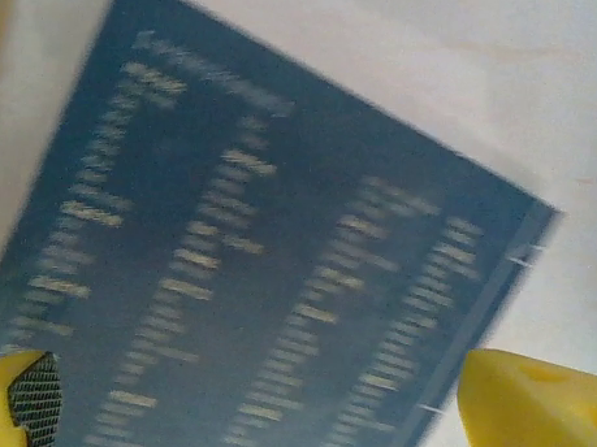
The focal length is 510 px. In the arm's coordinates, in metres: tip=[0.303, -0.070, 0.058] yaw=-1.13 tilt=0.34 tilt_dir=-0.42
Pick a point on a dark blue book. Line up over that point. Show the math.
Dark blue book: at (263, 252)
Spot straight below the gripper: (222, 292)
Gap right in the image ~ 0.010 m
Gap up in the image ~ 0.010 m
Image right, in the arm's axes = (cos(yaw), sin(yaw)) = (cos(-1.13), sin(-1.13)) = (0.427, -0.904)
Image up, in the arm's axes = (-sin(yaw), cos(yaw)) = (0.904, 0.427)
Move = gap right * image right + gap up * image up = 0.010 * (0.427, -0.904) + 0.010 * (0.904, 0.427) = (0.013, -0.005) m
New position = tip + move = (0.303, -0.070) + (0.013, -0.005) = (0.316, -0.075) m
Distance to move = sqrt(0.013**2 + (-0.005)**2) = 0.014 m
Already lined up (within 0.02 m)? 0.014 < 0.02, so yes
